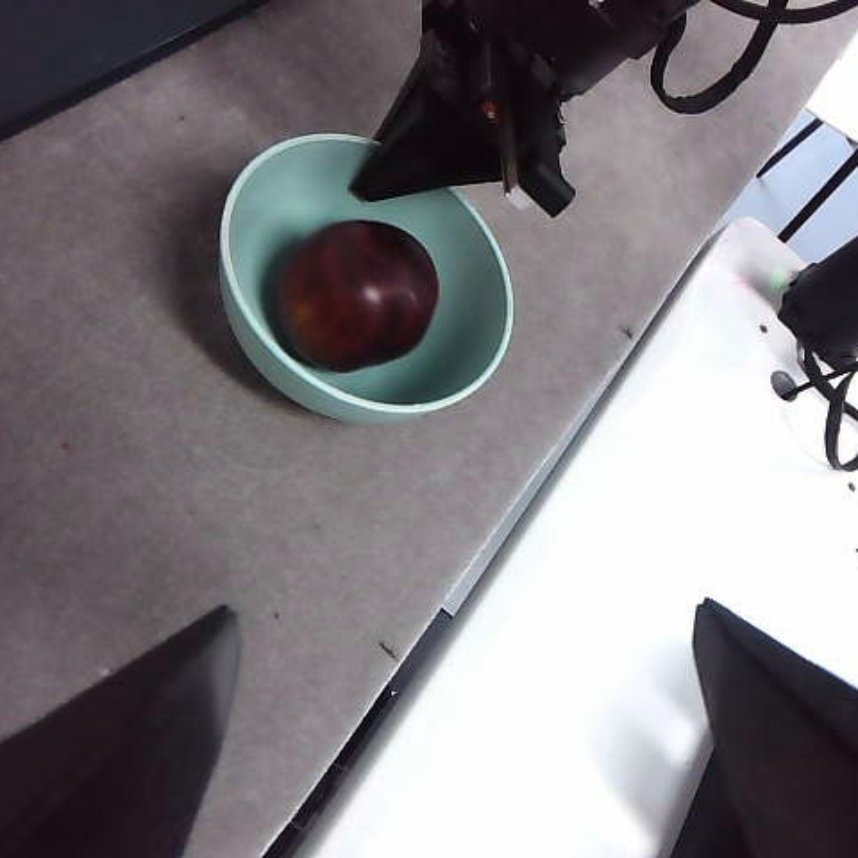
Image up/down needed from the gripper's centerline for the teal bowl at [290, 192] - up
the teal bowl left-right offset from the jaws - left 76 millimeters
sensor-to-teal bowl distance - 341 millimeters
